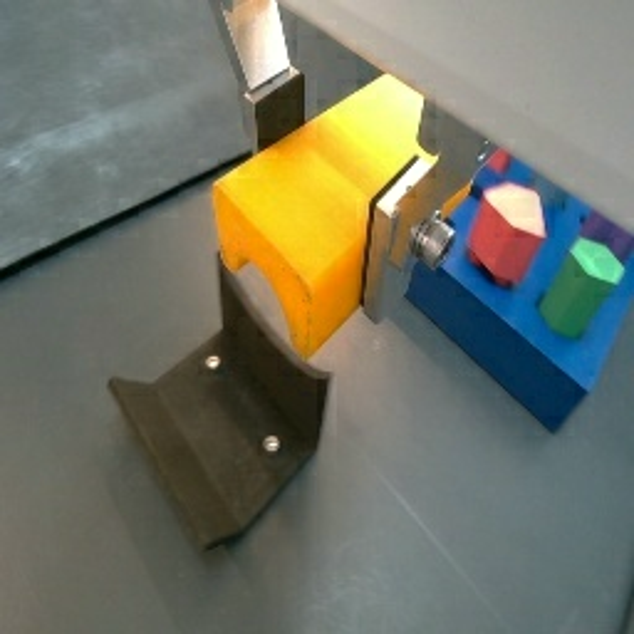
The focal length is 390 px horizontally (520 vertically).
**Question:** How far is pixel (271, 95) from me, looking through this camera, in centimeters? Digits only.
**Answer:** 13.8

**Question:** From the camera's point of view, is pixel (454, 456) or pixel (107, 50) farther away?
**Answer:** pixel (107, 50)

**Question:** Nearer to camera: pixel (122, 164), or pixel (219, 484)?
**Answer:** pixel (219, 484)

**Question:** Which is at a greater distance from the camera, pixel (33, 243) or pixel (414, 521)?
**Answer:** pixel (33, 243)

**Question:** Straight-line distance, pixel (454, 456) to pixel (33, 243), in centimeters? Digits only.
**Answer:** 41.3

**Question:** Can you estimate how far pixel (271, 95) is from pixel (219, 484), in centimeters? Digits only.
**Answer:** 21.1

